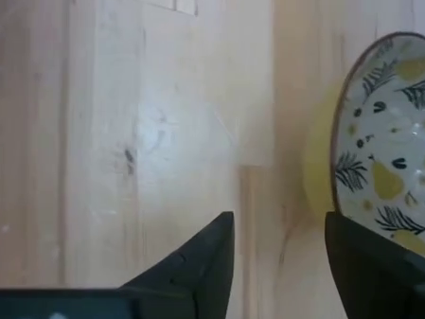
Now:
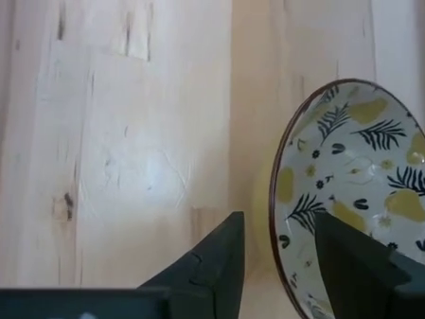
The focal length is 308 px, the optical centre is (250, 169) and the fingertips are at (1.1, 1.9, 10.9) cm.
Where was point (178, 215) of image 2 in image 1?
[228, 173]
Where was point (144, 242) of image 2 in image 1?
[198, 197]
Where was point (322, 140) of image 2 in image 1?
[365, 98]
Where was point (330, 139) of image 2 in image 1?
[373, 97]
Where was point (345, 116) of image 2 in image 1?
[392, 73]
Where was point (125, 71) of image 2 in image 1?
[174, 26]
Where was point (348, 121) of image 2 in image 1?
[394, 78]
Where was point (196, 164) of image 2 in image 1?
[244, 124]
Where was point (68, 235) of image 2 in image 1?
[130, 189]
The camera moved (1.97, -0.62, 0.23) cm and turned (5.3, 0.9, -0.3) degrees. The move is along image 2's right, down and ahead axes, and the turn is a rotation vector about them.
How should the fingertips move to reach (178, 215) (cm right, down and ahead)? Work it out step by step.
In image 1: (228, 173)
Lens distortion: small
Without the rotation = (228, 173) rotated by (-5.3, -0.9, 0.3) degrees = (223, 202)
Disparity in x = 223 - 178 = 45 px
Pixels from centre = 223 - 250 = -27 px
Depth = (focal length · move right - pixels from centre · move ahead) / disparity = (308 · 1.97 - (-27) · 0.23) / 45 = (606.76 - (-6.21)) / 45 = 612.97 / 45 = 13.6 cm
Right of the camera = (x - centre x) · depth / focal length = (178 - 250) · 13.6 / 308 = -3.2 cm
Down from the camera = (y - centre y) · depth / focal length = (215 - 169) · 13.6 / 308 = 2.0 cm
Offset = (right, down, depth) - fingertips = (-3.2, 2.0, 13.6) - (1.1, 1.9, 10.9) = (-4.3, 0.1, 2.7) cm
Between the fingers? no
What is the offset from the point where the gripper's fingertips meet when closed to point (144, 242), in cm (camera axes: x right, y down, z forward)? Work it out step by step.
In image 1: (198, 197)
Lens distortion: small
Without the rotation = (198, 197) rotated by (-5.3, -0.9, 0.3) degrees = (192, 226)
Disparity in x = 192 - 144 = 48 px
Pixels from centre = 192 - 250 = -58 px
Depth = (focal length · move right - pixels from centre · move ahead) / disparity = (308 · 1.97 - (-58) · 0.23) / 48 = (606.76 - (-13.34)) / 48 = 620.1 / 48 = 12.9 cm
Right of the camera = (x - centre x) · depth / focal length = (144 - 250) · 12.9 / 308 = -4.4 cm
Down from the camera = (y - centre y) · depth / focal length = (242 - 169) · 12.9 / 308 = 3.1 cm
Offset = (right, down, depth) - fingertips = (-4.4, 3.1, 12.9) - (1.1, 1.9, 10.9) = (-5.5, 1.2, 2.0) cm
Between the fingers? no
